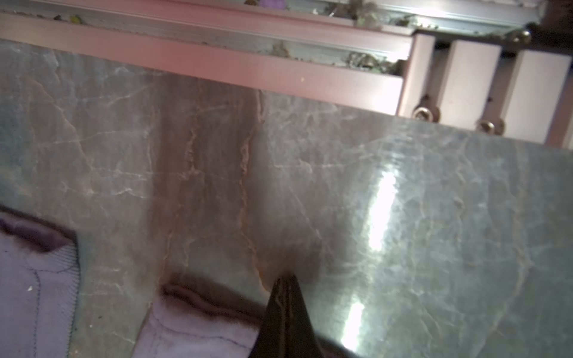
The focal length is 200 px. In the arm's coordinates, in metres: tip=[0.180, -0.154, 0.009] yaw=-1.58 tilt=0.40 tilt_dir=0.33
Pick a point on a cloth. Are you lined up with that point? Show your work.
Cloth: pixel (46, 316)
Spot straight below the gripper: (285, 287)
Offset right in the picture ≈ -0.131 m
Offset up in the picture ≈ -0.022 m
Picture right, in the arm's axes = (cos(yaw), sin(yaw)) = (cos(-1.58), sin(-1.58)) = (-0.009, -1.000)
Picture up, in the arm's axes = (-sin(yaw), cos(yaw)) = (1.000, -0.009)
Move = offset right × picture right + offset up × picture up = -0.131 × (-0.009, -1.000) + (-0.022) × (1.000, -0.009) = (-0.021, 0.131) m
Target = tip + move = (0.180, -0.154) + (-0.021, 0.131) = (0.159, -0.023) m
Length of the move = √((-0.021)² + 0.131²) = 0.133 m
Lined up (within 0.02 m)? 0.133 ≥ 0.02, so no
